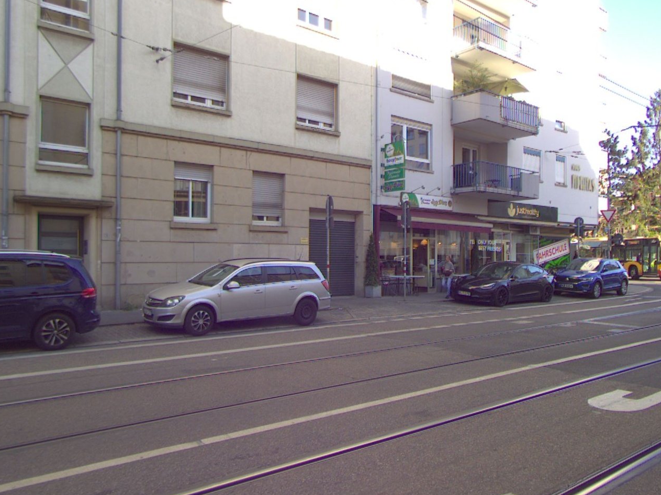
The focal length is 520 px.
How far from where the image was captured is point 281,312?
43.5 ft

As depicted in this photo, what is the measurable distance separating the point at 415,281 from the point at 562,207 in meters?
10.6

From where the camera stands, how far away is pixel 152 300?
1050cm

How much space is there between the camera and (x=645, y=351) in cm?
796

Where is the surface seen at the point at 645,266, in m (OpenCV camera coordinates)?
(21.76, 1.26, 35.88)

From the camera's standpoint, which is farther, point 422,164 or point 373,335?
point 422,164

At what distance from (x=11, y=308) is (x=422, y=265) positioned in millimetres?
16248

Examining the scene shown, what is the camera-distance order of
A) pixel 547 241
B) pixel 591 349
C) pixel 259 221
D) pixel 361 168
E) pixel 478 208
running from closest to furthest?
pixel 591 349
pixel 259 221
pixel 361 168
pixel 478 208
pixel 547 241

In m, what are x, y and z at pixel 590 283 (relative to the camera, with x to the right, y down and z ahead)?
(10.36, 1.36, 20.72)

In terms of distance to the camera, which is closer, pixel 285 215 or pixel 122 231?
pixel 122 231

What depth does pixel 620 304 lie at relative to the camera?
599 inches

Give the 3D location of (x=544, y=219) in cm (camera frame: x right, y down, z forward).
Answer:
(1086, -137, 2629)

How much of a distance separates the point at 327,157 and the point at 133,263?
24.0 feet

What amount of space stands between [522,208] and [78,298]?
21.4 m

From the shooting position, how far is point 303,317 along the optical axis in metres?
12.3

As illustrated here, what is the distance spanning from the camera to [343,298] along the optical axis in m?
16.5

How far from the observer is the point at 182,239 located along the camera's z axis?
1442cm

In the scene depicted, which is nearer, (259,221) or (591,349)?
(591,349)

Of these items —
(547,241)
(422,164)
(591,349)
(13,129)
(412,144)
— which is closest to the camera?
(591,349)

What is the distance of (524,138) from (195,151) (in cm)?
1717

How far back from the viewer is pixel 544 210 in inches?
1038

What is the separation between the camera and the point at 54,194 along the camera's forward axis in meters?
12.1

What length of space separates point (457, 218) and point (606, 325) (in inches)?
406
